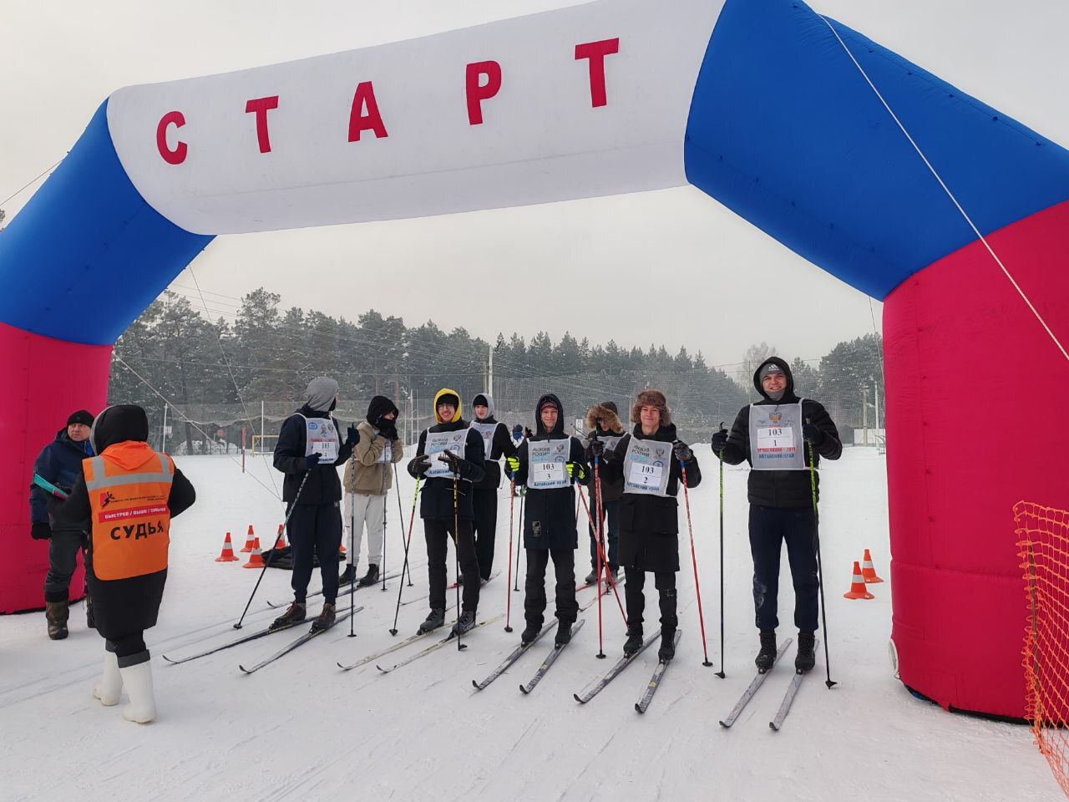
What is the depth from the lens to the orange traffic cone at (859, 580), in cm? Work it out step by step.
Edge pixels: (857, 560), (857, 599)
True span across the line of sight ≈ 32.3 cm
Span in pixels = 599 - 560 = 39 px
Focal length ≈ 680 px
Distance = focal length · true span / span in pixels = 680 · 32.3 / 39 = 563.2 cm
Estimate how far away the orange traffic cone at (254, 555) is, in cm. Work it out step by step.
Edge pixels: (258, 537), (244, 568)
True span across the line of sight ≈ 34.2 cm
Span in pixels = √((258 - 244)² + (568 - 537)²) = 34 px
Distance = focal length · true span / span in pixels = 680 · 34.2 / 34 = 684.0 cm
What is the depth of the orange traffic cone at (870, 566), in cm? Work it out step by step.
Edge pixels: (864, 549), (879, 583)
True span across the line of sight ≈ 33.9 cm
Span in pixels = √((879 - 864)² + (583 - 549)²) = 37 px
Distance = focal length · true span / span in pixels = 680 · 33.9 / 37 = 623.0 cm
